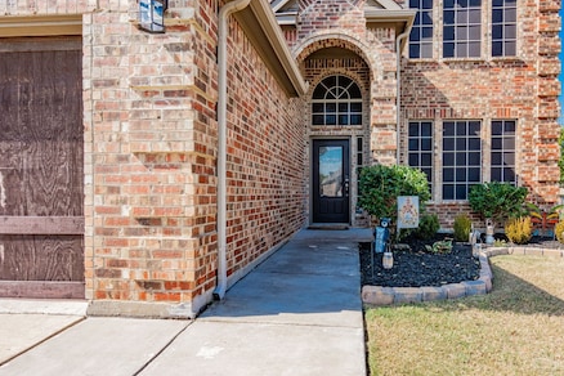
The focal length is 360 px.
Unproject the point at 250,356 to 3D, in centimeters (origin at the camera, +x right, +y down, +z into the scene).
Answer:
(-20, 114, 245)

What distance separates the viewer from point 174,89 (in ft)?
10.4

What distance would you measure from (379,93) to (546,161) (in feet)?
16.0

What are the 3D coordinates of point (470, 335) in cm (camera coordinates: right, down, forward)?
(156, 122, 275)

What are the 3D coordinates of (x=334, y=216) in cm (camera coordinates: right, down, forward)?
(148, 81, 978)

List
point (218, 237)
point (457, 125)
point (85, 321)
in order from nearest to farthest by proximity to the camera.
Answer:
point (85, 321)
point (218, 237)
point (457, 125)

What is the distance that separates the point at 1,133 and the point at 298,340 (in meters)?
3.32

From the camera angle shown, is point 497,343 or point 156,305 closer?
point 497,343

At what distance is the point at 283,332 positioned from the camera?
280cm

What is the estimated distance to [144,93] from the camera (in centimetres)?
325

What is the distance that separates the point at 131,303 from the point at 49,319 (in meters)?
0.64

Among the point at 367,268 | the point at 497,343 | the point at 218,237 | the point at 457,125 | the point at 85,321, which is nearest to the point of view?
the point at 497,343

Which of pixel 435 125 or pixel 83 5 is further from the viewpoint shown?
pixel 435 125

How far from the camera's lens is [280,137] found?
6895 mm

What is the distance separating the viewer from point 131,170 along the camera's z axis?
328 cm

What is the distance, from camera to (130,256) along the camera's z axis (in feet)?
10.7

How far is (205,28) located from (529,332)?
154 inches

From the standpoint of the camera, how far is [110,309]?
3275 millimetres

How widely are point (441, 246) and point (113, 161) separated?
5.30 m

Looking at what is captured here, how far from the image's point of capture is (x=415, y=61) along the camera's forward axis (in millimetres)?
9317

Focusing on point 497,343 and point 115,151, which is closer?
point 497,343

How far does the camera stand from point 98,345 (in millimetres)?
2707

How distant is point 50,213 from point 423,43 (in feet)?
30.2
